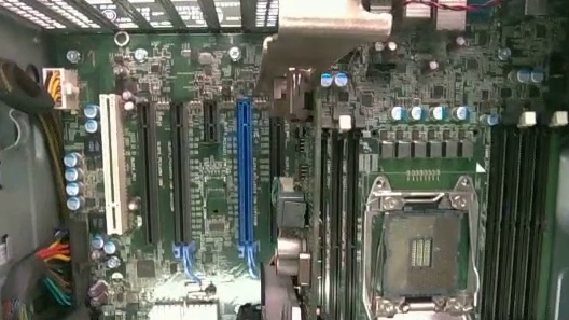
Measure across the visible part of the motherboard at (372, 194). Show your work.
Real size ≈ 31.1 cm
Opposite edges: (67, 187), (549, 199)
Apparent size = sqrt((549 - 67)^2 + (199 - 187)^2) = 482 px
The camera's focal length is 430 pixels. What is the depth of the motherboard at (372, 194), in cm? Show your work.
Distance = focal length * real size / apparent size = 430 * 31.1 / 482 = 27.7 cm
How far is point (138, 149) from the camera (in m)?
0.27
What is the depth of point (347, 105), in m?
0.27
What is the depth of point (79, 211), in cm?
27.1
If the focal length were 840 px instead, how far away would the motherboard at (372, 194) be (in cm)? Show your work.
Distance = focal length * real size / apparent size = 840 * 31.1 / 482 = 54.2 cm
